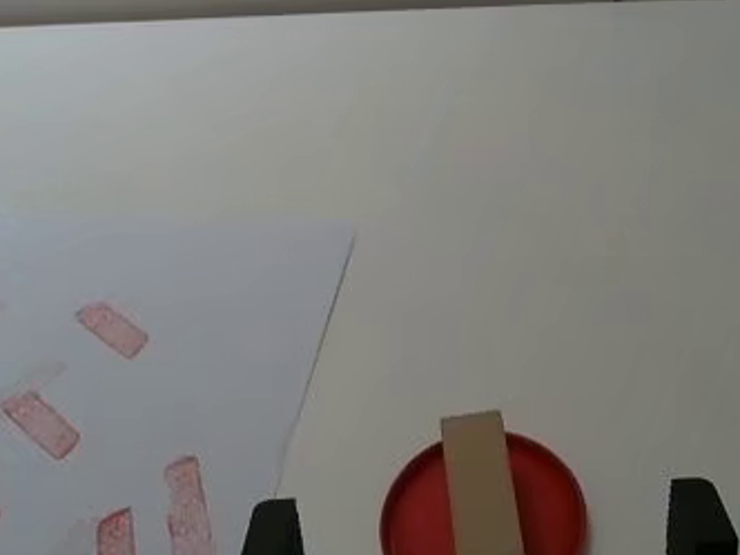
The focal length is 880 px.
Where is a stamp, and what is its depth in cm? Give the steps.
Position in the image: (482, 507)
Edge pixels: (451, 513), (515, 504)
Apparent size = sqrt((515 - 451)^2 + (513 - 504)^2) = 65 px
Physical size: about 1.7 cm
Depth = focal length * physical size / apparent size = 880 * 1.7 / 65 = 23.0 cm
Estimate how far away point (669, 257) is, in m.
0.345
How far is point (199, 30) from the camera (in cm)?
48.8
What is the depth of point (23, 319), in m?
0.359
